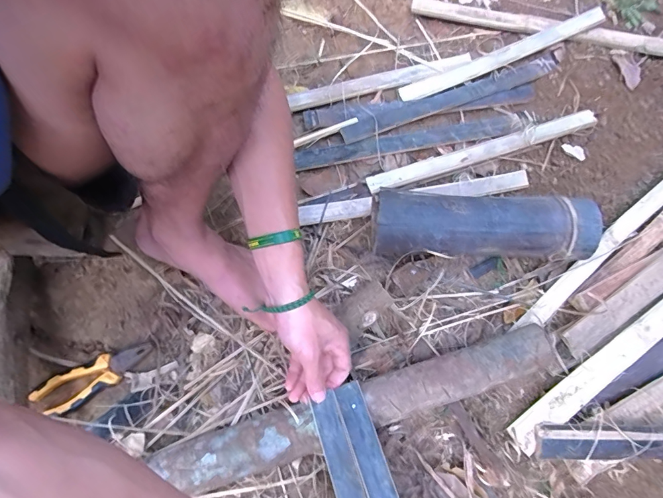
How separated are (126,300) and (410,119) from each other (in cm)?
51.7

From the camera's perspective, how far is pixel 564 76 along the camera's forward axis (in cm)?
69.8

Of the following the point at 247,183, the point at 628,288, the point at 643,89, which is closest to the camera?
the point at 247,183

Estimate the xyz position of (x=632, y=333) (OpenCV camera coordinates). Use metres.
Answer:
(0.419, 0.118, 0.517)

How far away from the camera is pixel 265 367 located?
20.78 inches

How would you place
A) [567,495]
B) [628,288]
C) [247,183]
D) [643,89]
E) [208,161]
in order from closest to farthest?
[208,161] < [247,183] < [567,495] < [628,288] < [643,89]

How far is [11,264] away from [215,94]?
494mm

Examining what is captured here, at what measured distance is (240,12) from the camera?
0.19m

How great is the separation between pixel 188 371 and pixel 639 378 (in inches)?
24.02

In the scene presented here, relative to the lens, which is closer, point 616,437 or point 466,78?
point 616,437

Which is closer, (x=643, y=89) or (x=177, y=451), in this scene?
(x=177, y=451)

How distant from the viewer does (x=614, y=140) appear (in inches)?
25.58

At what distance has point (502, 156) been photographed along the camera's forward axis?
645 millimetres

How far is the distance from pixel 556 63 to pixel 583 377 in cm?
54.1

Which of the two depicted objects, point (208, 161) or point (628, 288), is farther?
point (628, 288)

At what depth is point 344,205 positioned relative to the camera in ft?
2.01

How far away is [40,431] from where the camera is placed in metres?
0.29

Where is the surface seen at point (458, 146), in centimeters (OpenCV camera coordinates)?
(21.5, -17.1, 67.0)

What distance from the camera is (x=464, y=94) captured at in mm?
699

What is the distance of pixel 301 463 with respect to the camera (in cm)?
48.8

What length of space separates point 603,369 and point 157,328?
61.5 centimetres

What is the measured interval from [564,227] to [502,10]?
482 millimetres

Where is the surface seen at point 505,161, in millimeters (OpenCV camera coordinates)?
(288, -144, 648)
